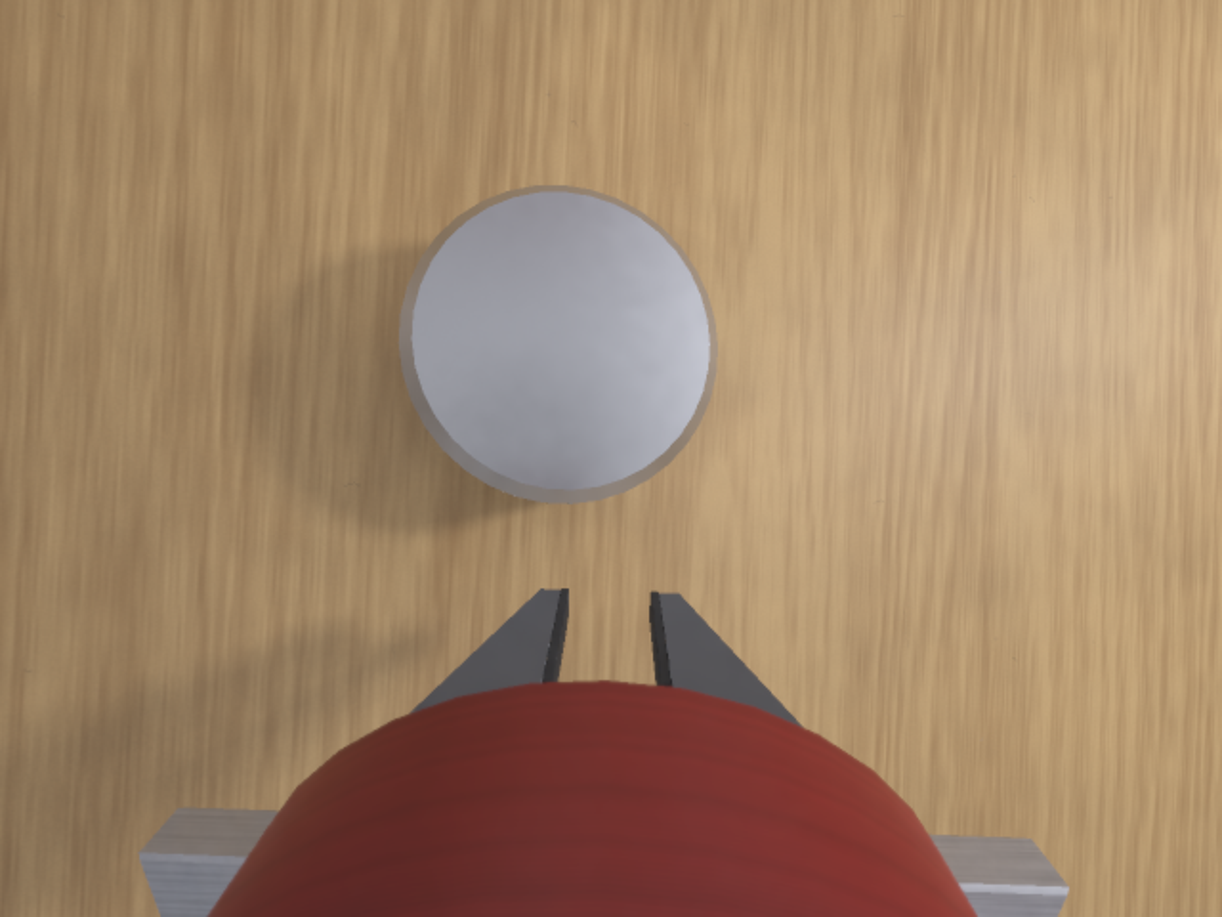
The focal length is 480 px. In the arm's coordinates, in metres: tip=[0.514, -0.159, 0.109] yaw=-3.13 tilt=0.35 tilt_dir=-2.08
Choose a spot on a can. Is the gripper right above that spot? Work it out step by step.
Can: at (558, 344)
Going straight down, the gripper lands at: (588, 565)
Error right in the image ≈ -0.014 m
Error up in the image ≈ 0.065 m
Image right, in the arm's axes = (cos(yaw), sin(yaw)) = (cos(-3.13), sin(-3.13)) = (-1.000, -0.012)
Image up, in the arm's axes = (-sin(yaw), cos(yaw)) = (0.012, -1.000)
Move = error right * image right + error up * image up = -0.014 * (-1.000, -0.012) + 0.065 * (0.012, -1.000) = (0.015, -0.065) m
Target = tip + move = (0.514, -0.159) + (0.015, -0.065) = (0.529, -0.224) m
Length of the move = sqrt(0.015^2 + (-0.065)^2) = 0.067 m
Lined up (within 0.02 m)? 0.067 >= 0.02, so no
